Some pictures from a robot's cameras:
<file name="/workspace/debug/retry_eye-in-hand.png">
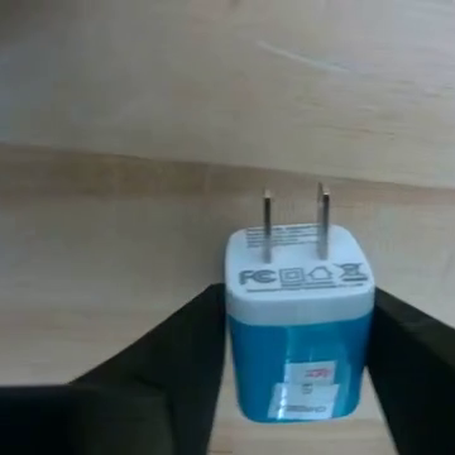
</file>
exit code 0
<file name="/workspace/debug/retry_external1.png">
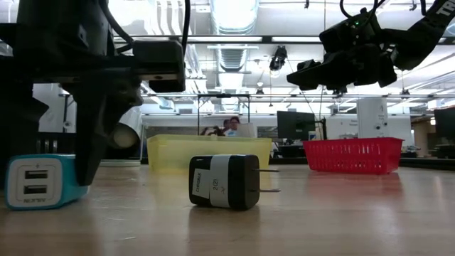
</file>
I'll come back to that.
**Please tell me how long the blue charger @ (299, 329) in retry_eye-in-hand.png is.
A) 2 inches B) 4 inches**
A

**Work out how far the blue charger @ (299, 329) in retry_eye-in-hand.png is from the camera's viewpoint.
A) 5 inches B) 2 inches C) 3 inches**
C

